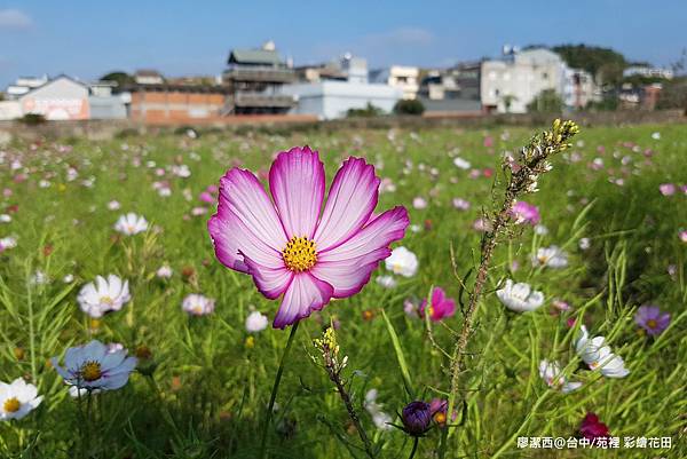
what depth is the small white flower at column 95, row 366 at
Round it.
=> 63 centimetres
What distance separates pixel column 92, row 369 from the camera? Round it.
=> 63 centimetres
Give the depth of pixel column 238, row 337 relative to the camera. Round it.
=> 68 centimetres
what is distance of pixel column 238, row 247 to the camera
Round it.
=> 62 centimetres
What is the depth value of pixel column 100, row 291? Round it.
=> 67 centimetres
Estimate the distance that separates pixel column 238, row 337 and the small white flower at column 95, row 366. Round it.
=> 12 centimetres
